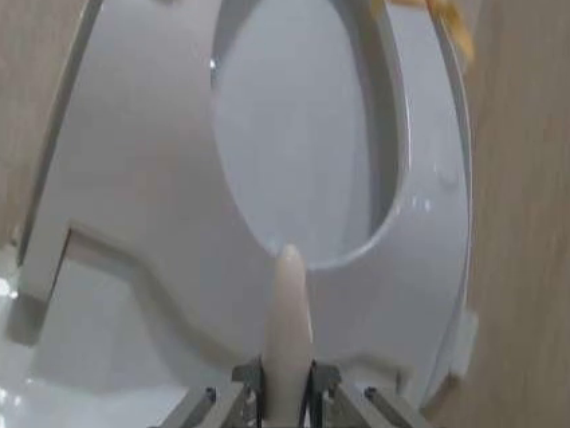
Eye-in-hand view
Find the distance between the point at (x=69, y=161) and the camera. 308mm.
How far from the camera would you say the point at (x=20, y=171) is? 534mm.
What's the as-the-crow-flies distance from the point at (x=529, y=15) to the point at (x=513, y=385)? 541mm.
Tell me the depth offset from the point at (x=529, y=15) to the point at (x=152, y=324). -516mm.
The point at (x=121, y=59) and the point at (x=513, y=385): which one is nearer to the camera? The point at (x=121, y=59).
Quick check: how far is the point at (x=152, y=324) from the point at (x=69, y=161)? 115mm.
